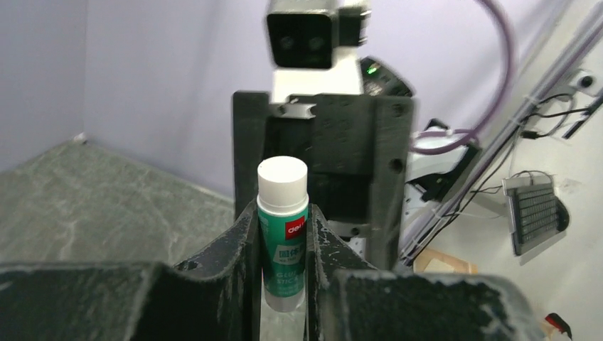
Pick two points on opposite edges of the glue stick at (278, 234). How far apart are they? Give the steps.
Actual size ≈ 1.4 cm
Endpoints: (263, 234), (305, 234)
Size in pixels = 305 − 263 = 42 px
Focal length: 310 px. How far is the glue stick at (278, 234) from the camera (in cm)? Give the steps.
Distance = focal length × actual size ÷ size in pixels = 310 × 1.4 ÷ 42 = 10.3 cm
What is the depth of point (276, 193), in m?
0.103
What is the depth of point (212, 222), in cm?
76.5
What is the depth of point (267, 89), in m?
0.757
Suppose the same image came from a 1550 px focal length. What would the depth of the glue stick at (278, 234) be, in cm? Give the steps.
Distance = focal length × actual size ÷ size in pixels = 1550 × 1.4 ÷ 42 = 51.7 cm
